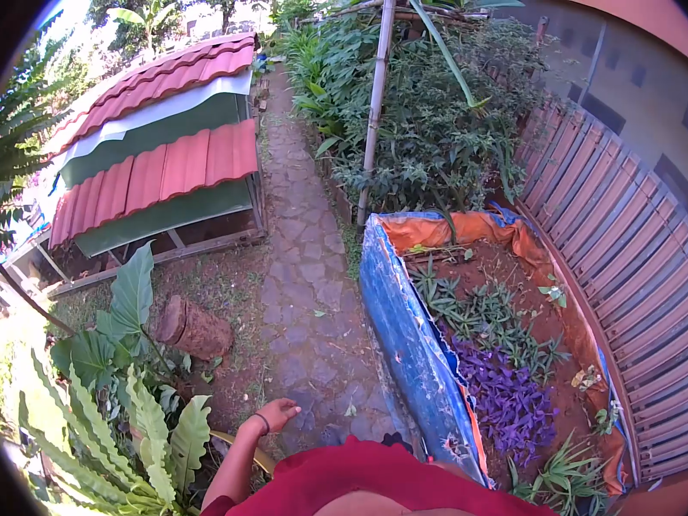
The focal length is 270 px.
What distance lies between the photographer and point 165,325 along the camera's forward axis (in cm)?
114.7

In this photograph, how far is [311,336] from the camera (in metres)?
1.681

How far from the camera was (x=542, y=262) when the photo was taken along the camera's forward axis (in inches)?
66.15

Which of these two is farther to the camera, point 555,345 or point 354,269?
point 354,269

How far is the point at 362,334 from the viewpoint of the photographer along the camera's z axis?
1.703 meters

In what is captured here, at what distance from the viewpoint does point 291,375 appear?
151.5 cm

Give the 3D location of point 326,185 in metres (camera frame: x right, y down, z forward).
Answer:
(-0.199, -0.792, 2.837)

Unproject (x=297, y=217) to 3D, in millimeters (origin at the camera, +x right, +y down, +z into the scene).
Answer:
(-441, -389, 2481)

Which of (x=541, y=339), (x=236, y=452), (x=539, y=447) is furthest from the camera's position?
(x=541, y=339)

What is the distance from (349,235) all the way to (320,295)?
58.6 centimetres

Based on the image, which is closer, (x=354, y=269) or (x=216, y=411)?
(x=216, y=411)

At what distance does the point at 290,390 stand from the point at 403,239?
1.185 m

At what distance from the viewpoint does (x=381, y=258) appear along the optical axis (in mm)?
1434

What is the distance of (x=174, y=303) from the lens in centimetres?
120.1

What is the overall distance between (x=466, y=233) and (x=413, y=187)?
535 millimetres

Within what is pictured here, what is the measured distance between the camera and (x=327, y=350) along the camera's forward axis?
162.4 centimetres

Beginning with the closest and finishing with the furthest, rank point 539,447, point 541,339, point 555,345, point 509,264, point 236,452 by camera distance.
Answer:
point 236,452
point 539,447
point 555,345
point 541,339
point 509,264

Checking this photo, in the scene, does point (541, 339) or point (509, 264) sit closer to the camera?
point (541, 339)

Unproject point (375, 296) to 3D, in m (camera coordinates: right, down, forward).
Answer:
(0.195, 0.239, 1.606)

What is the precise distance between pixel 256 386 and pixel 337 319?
0.714 metres

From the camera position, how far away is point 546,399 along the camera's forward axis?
1.026 m

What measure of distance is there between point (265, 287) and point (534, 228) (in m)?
2.160

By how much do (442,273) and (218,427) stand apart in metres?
1.784
